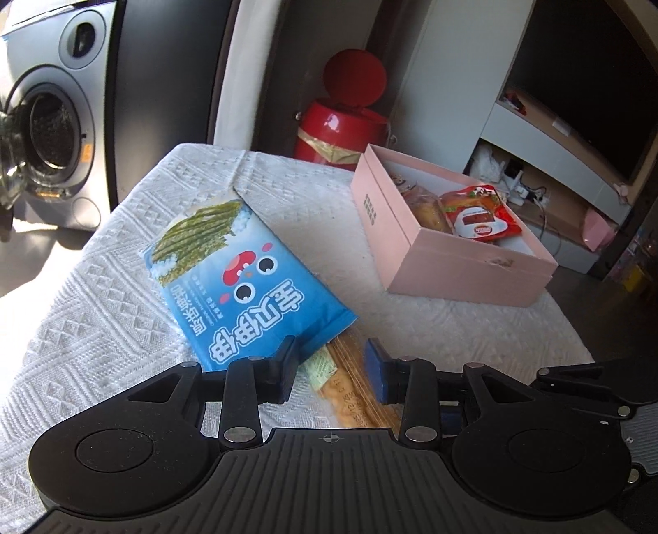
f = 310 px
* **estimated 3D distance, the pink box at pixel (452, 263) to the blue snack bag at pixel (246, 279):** 16.9cm.
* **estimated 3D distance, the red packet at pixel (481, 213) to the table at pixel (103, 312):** 39.6cm.
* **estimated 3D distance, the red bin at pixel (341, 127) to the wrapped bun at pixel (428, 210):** 52.8cm.
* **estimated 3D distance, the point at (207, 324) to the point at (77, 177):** 100.4cm.
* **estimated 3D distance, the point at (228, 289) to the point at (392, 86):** 128.3cm.
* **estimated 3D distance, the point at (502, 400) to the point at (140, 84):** 93.3cm.
